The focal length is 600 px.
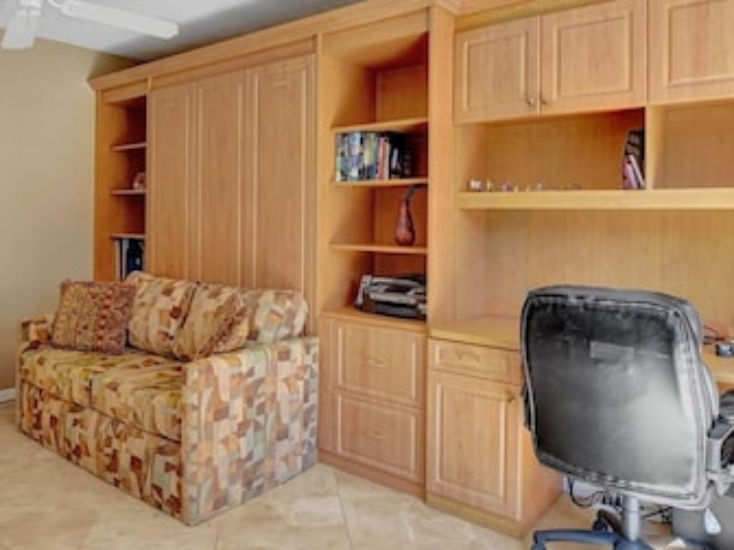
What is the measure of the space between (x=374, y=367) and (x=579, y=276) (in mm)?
1059

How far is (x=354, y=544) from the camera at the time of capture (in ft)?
8.16

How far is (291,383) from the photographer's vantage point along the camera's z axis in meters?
3.02

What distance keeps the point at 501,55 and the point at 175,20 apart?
2.21 metres

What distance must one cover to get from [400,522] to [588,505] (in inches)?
30.2

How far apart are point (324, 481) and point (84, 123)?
312cm

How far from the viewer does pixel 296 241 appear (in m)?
3.24

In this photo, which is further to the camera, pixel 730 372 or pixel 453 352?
pixel 453 352

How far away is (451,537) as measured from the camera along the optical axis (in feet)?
8.38

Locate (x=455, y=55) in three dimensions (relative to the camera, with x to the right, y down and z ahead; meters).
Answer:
(0.41, -1.04, 2.77)

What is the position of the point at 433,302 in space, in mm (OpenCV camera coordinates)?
(295, 113, 2787)

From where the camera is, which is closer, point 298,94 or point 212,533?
point 212,533

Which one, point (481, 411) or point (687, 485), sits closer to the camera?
point (687, 485)

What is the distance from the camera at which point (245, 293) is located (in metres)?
3.23

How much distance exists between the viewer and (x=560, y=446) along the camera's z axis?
6.98ft

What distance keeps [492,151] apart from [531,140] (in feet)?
0.66

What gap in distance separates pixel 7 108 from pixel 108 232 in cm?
112

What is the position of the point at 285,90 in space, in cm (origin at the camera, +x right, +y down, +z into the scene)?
(-46, -102, 321)

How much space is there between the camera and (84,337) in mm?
3484

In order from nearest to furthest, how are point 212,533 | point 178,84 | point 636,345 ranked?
point 636,345
point 212,533
point 178,84

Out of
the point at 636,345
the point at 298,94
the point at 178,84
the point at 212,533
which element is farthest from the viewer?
the point at 178,84

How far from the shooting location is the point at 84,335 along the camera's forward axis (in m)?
3.49

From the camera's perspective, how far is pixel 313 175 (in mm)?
3131
